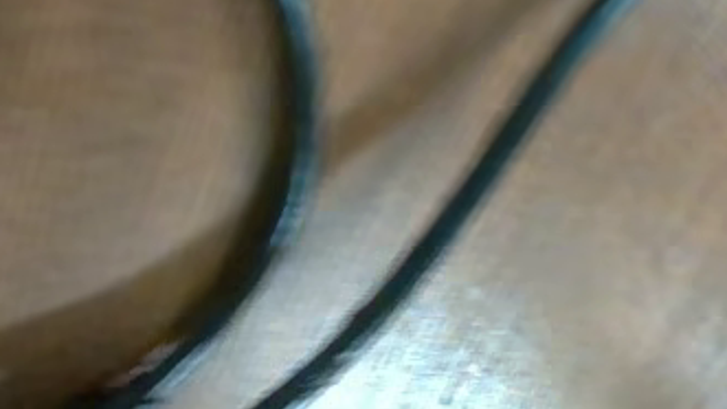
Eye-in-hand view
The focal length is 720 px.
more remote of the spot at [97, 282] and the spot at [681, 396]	spot at [681, 396]
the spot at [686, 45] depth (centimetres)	13.1
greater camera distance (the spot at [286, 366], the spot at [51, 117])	spot at [286, 366]
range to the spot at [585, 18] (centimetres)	12.4
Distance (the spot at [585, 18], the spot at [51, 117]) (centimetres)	9.0
